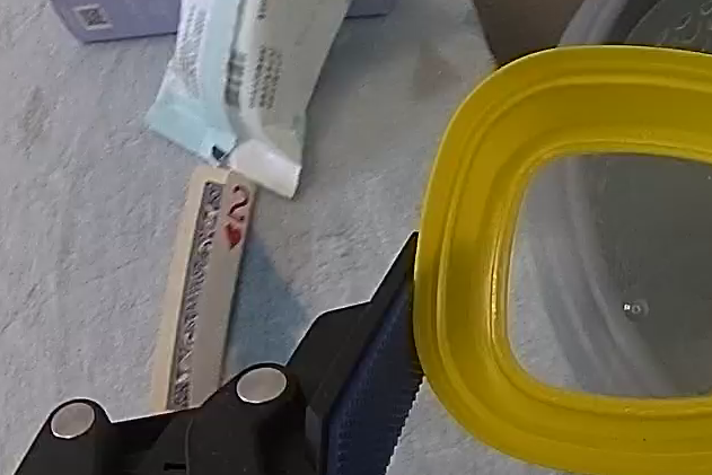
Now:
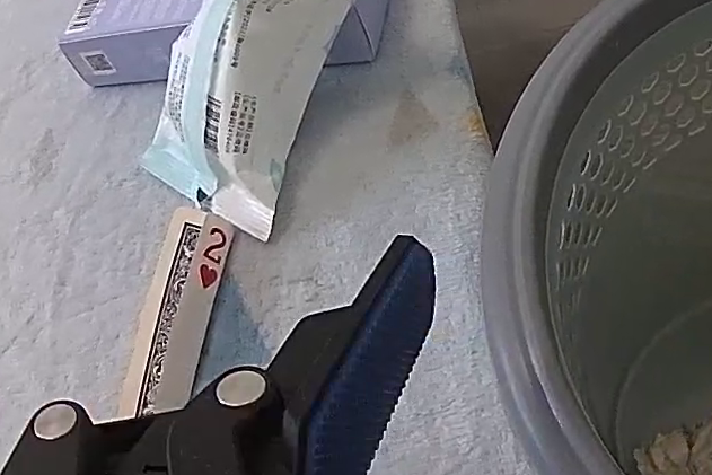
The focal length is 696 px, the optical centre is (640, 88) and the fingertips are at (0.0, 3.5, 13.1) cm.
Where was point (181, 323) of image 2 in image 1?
[210, 286]
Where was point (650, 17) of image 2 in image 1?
out of view
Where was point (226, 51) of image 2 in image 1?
[252, 2]
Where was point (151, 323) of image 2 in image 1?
[178, 287]
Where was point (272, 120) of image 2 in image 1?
[295, 73]
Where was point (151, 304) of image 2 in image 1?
[177, 267]
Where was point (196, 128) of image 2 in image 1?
[215, 82]
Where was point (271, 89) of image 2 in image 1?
[294, 42]
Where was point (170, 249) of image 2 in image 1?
[193, 210]
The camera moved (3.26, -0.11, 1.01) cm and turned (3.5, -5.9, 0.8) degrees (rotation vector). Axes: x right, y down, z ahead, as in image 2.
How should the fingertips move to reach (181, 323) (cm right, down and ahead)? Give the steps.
Same point in image 1: (210, 286)
Lens distortion: too large to triangulate
Depth by eye: about 17.1 cm
Right of the camera: about -14.1 cm
Down from the camera: about 7.3 cm
From the fingertips = (right, down, depth) - fingertips = (-14.1, 7.3, 17.1) - (0.0, 3.5, 13.1) = (-14.1, 3.8, 4.0) cm
Would closing now pinch that exact spot? no
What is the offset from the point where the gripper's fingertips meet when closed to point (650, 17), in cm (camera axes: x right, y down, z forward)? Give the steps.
Same point in image 1: out of view, so can't triangulate
Depth by eye: about 23.9 cm
Right of the camera = (x - centre x) * depth / focal length = (650 - 640) * 23.9 / 696 = 0.3 cm
Down from the camera = (y - centre y) * depth / focal length = (17 - 88) * 23.9 / 696 = -2.4 cm
From the fingertips = (right, down, depth) - fingertips = (0.3, -2.4, 23.9) - (0.0, 3.5, 13.1) = (0.3, -5.9, 10.8) cm
Would closing now pinch that exact spot? no
